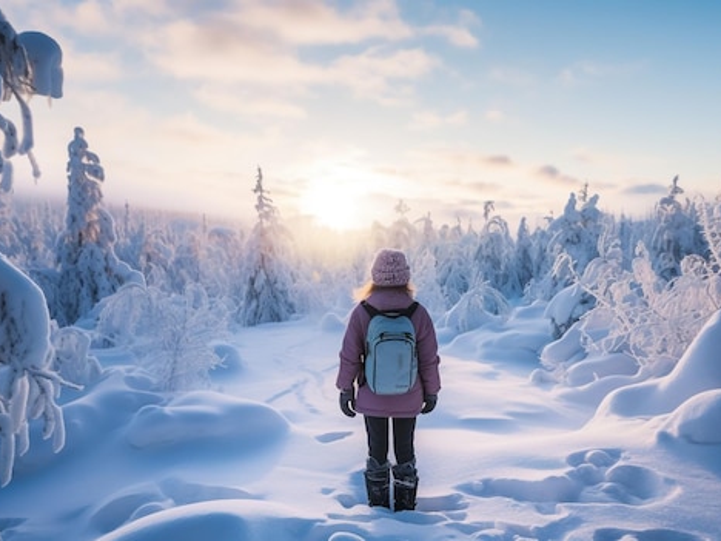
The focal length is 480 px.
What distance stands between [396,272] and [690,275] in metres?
6.59

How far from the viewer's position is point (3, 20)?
2977 millimetres

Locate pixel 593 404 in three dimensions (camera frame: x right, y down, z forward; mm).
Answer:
(3932, 2253, 7794)

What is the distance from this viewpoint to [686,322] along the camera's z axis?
24.5ft

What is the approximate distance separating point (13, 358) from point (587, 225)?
80.3 ft

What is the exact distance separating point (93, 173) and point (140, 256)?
1496 cm

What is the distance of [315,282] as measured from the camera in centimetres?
4117

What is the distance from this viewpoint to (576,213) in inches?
884

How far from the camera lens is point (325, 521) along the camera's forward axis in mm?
3155

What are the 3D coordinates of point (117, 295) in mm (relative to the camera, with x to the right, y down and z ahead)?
(-5494, 559, 11113)

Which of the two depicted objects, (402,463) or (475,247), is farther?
(475,247)

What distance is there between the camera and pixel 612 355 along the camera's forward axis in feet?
30.6

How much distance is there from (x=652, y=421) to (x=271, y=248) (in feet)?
85.0

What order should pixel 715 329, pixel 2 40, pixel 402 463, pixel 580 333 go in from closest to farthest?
1. pixel 2 40
2. pixel 402 463
3. pixel 715 329
4. pixel 580 333

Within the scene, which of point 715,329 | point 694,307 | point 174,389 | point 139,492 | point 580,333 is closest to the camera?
point 139,492

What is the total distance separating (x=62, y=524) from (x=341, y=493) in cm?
251

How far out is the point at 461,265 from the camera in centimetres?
3505

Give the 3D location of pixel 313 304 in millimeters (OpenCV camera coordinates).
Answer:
(-3431, 2511, 35515)

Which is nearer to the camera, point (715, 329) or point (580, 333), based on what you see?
point (715, 329)

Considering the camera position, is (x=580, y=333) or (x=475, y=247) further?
(x=475, y=247)

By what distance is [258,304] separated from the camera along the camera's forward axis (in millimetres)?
28898

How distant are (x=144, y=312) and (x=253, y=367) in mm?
3800

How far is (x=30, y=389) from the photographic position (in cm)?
295
